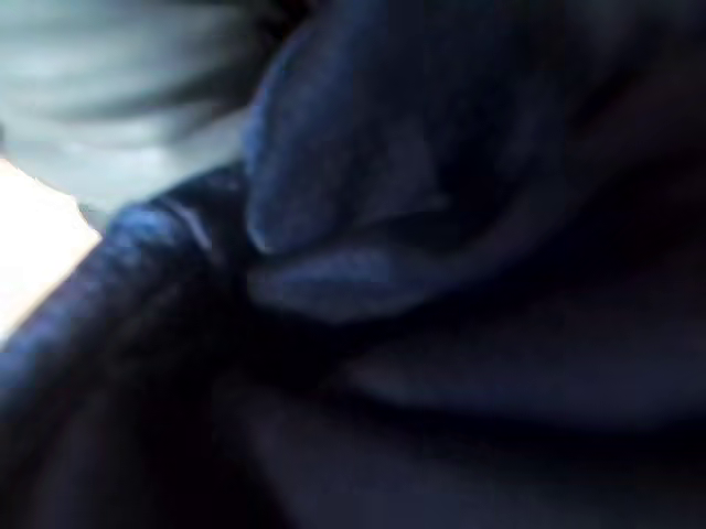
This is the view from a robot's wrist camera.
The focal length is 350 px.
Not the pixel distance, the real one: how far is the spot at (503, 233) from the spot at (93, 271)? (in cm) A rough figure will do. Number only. 8
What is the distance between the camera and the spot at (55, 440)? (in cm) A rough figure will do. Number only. 5
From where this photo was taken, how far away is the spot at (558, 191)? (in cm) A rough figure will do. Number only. 6
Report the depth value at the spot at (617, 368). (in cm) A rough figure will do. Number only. 4
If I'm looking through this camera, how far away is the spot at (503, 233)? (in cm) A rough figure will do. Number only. 6
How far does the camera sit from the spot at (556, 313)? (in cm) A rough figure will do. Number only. 5
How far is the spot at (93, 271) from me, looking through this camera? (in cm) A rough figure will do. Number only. 7
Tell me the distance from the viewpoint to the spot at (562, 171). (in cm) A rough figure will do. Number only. 6
